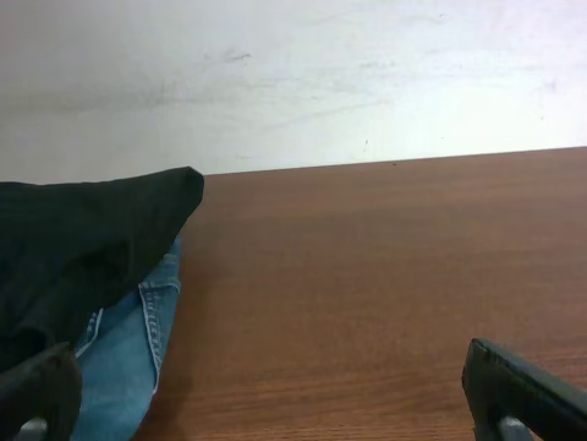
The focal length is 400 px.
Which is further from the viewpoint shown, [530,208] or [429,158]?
[429,158]

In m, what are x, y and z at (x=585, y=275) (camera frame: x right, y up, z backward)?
(0.269, -0.050, -0.376)

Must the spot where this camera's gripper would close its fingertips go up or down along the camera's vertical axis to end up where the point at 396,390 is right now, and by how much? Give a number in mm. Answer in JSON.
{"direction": "down", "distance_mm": 84}

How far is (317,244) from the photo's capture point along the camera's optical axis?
1.439 feet

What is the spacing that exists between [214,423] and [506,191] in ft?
1.497

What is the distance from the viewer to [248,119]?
0.587 metres

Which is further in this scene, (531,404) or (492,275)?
(492,275)

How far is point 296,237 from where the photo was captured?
45.5cm

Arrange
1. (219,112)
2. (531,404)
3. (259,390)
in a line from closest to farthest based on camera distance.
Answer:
1. (531,404)
2. (259,390)
3. (219,112)

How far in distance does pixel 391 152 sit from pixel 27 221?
506 millimetres

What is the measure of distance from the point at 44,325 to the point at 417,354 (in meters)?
0.254

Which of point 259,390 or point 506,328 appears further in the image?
point 506,328

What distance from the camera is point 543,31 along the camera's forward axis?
55.5cm

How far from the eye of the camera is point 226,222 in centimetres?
49.0

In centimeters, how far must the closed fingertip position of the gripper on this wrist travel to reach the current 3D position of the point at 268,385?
20.8

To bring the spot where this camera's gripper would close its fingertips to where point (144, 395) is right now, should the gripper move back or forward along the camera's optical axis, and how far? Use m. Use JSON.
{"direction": "forward", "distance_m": 0.152}

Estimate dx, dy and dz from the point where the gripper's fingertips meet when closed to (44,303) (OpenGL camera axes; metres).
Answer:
(-0.143, -0.015, -0.133)

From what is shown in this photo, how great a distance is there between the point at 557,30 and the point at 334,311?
0.513 metres

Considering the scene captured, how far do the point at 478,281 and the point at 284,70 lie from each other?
1.217ft

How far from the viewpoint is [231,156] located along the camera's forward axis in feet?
2.012

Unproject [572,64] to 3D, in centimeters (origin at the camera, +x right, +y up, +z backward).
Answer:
(39.7, 22.2, -57.9)

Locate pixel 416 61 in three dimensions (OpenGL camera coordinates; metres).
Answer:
(0.171, 0.221, -0.562)

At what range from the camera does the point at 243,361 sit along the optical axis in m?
0.303

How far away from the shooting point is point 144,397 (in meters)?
0.246

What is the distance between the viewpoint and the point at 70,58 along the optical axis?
0.528 metres

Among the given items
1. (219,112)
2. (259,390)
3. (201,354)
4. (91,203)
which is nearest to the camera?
(259,390)

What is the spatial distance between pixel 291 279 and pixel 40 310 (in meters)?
0.221
